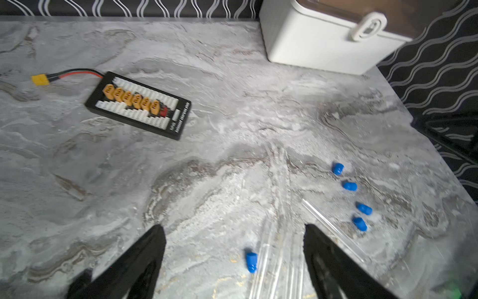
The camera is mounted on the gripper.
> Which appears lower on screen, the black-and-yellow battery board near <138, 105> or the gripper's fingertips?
In the photo, the gripper's fingertips appear lower than the black-and-yellow battery board near <138, 105>.
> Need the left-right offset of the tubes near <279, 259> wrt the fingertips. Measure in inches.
Maybe 3 inches right.
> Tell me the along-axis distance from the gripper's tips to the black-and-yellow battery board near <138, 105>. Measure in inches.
About 8 inches along the axis.
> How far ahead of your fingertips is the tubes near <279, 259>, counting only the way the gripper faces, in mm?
Roughly 93 millimeters ahead of the tips.
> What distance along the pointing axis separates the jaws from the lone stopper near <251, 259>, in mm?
Estimated 81 millimeters.
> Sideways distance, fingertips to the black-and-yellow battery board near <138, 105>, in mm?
Should be 154 millimeters left.
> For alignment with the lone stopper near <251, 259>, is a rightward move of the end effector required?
yep
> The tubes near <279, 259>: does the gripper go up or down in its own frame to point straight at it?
Move down.
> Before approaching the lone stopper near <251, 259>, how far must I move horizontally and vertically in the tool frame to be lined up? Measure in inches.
Go 1 inch right and 6 inches down.
